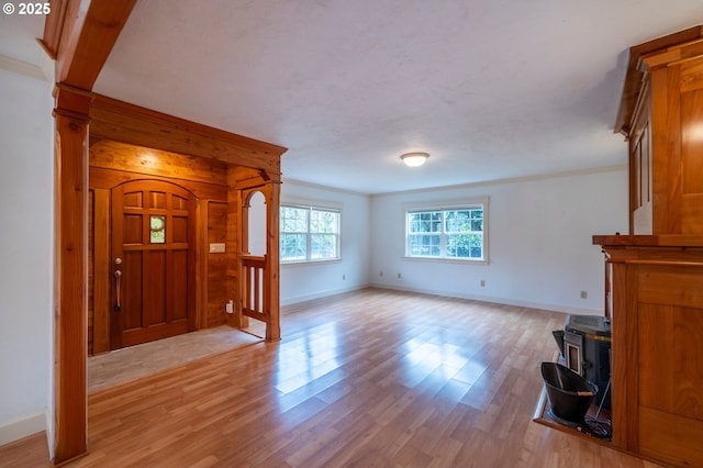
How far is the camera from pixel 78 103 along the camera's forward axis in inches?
69.4

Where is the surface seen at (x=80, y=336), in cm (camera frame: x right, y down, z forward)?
(-160, 61, 179)

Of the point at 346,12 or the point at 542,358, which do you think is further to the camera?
the point at 542,358

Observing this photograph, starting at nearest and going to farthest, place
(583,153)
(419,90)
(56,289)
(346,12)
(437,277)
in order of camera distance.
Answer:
(346,12)
(56,289)
(419,90)
(583,153)
(437,277)

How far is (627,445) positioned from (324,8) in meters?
2.99

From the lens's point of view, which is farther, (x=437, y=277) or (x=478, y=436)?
(x=437, y=277)

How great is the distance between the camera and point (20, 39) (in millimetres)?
1766

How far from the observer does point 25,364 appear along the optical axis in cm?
202

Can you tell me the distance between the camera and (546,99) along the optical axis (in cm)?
245

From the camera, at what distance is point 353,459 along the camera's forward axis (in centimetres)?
175

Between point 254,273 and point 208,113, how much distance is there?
2126 mm

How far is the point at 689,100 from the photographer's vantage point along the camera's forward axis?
1716mm

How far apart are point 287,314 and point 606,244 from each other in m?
4.32

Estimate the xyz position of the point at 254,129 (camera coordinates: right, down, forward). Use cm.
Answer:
(-99, -107, 310)

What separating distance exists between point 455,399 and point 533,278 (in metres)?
3.96

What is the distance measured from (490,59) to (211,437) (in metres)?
2.98

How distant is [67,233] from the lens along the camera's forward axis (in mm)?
1738

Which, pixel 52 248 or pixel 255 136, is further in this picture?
pixel 255 136

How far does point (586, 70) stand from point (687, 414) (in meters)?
2.14

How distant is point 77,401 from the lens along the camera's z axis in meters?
1.77

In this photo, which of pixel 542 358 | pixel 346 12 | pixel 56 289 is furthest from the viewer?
pixel 542 358

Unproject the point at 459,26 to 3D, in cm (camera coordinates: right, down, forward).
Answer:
(57, -109, 159)

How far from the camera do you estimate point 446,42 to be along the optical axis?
5.63 ft
